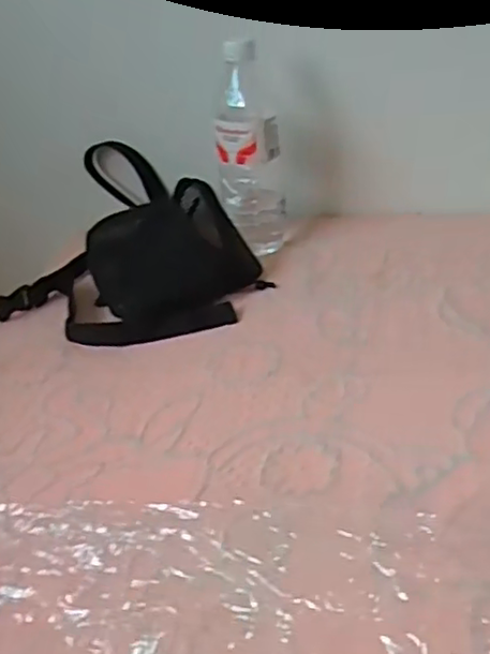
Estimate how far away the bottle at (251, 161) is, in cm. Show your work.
Endpoints: (236, 39), (259, 256)
Actual span ~ 23.7 cm
Apparent span = sqrt((259 - 236)**2 + (256 - 39)**2) = 218 px
Focal length ~ 690 px
Distance = focal length * actual span / apparent span = 690 * 23.7 / 218 = 75.0 cm
